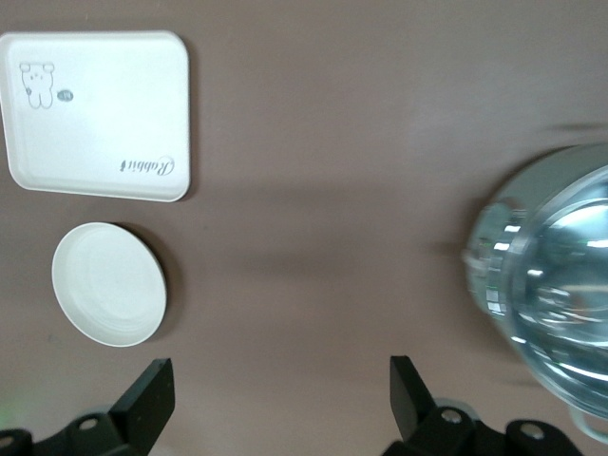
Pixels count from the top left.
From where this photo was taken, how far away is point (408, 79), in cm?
Looks like 42 centimetres.
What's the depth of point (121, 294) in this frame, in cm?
59 centimetres from the camera.
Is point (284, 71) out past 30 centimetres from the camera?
Yes
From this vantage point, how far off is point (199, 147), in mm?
About 499 millimetres.
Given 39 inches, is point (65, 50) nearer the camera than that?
Yes
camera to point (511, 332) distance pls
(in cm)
Approximately 33 centimetres.
